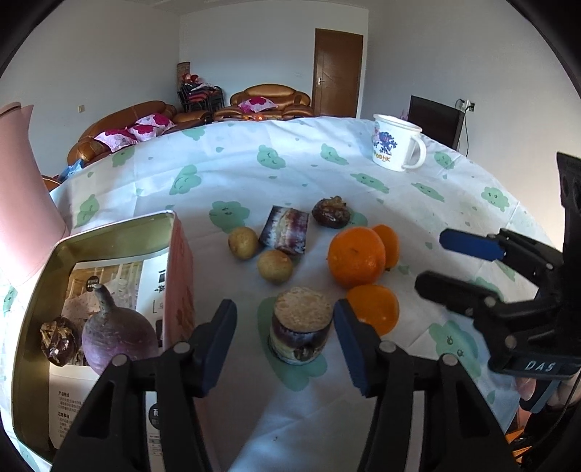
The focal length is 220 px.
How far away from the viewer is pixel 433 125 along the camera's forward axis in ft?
4.006

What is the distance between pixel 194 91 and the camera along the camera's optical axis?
2.919 meters

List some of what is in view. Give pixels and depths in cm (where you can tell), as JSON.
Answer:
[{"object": "short upright sugarcane stub", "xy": [300, 328], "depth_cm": 10.8}, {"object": "open tin box", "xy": [36, 290]}, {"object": "dark wrinkled fruit", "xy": [58, 342]}, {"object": "purple turnip-like root", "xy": [118, 340], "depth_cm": 8.6}, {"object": "tablecloth", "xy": [232, 170], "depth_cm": 32.3}]

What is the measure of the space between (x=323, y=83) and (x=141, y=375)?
4480mm

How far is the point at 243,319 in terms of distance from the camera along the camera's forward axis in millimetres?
149

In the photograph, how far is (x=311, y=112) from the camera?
9.606ft

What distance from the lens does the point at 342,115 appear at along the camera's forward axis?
3614 millimetres

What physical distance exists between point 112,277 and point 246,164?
0.860 feet

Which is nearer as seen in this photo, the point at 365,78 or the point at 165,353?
the point at 165,353

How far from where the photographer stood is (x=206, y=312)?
152 mm

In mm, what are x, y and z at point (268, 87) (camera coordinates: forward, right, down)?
(3023, -260, -2716)

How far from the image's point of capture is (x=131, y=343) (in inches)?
3.56

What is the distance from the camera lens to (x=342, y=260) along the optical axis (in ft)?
0.498

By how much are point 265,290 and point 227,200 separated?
5.59 inches

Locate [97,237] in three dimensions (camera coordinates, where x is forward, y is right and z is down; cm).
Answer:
(15.6, -17.8, -1.0)

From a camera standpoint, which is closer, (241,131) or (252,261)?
(252,261)

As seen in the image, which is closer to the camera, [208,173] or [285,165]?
[208,173]

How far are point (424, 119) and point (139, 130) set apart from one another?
112.01 inches
